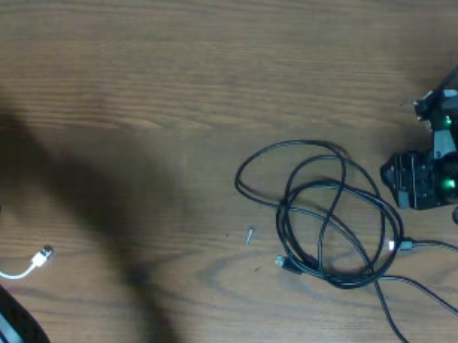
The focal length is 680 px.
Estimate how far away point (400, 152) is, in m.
0.769
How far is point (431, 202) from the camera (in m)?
0.769
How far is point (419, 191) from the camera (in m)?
0.761
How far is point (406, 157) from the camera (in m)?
0.763
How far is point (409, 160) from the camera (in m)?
0.757
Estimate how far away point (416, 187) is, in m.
0.759
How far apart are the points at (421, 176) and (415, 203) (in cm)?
3.1
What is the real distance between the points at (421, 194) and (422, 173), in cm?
2.3
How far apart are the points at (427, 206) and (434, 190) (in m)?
0.021
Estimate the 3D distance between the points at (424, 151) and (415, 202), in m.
0.058
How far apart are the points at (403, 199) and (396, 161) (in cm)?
4.5
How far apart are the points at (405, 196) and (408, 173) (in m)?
0.027
